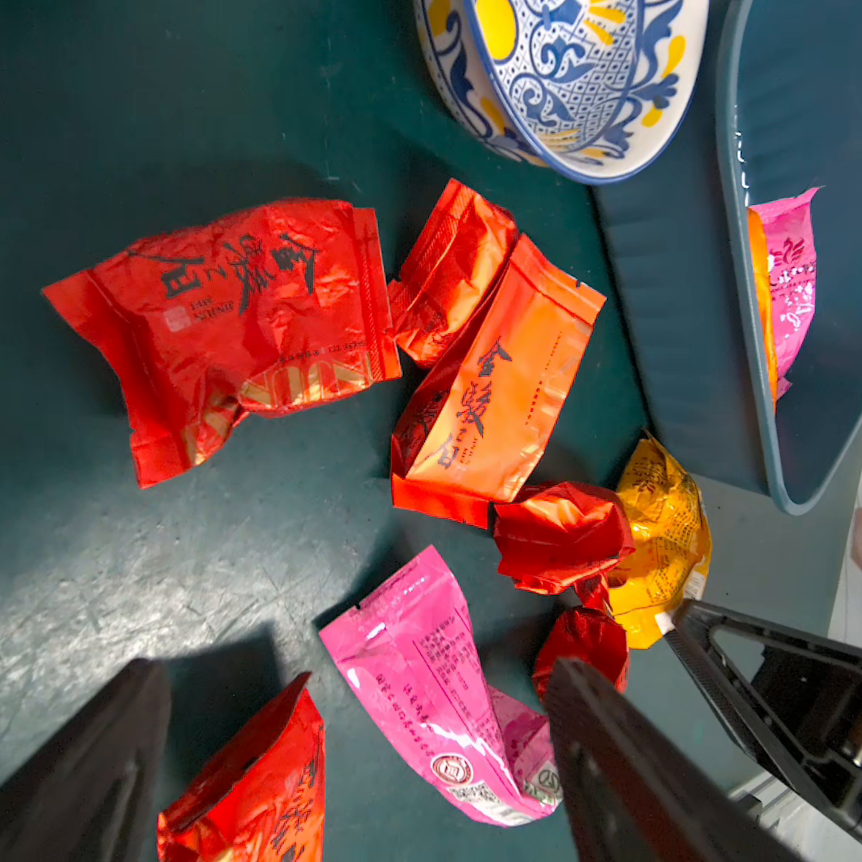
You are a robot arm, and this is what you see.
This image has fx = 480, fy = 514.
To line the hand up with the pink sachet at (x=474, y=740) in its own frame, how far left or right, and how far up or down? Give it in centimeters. right: 4.2 cm; down: 9.4 cm
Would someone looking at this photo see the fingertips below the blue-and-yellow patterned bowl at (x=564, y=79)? yes
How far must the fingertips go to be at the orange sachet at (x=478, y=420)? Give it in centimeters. approximately 10.2 cm
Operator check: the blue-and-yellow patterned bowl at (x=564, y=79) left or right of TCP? right
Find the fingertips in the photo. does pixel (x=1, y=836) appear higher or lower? lower
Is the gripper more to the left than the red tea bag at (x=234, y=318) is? no
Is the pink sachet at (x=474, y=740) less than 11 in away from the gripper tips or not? yes
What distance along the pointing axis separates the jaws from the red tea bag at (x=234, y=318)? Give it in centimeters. approximately 6.1 cm
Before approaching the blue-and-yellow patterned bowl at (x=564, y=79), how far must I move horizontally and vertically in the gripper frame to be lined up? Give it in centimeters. right: 7.9 cm; up: 11.4 cm
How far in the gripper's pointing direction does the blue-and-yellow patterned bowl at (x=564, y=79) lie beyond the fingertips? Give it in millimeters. approximately 162 mm
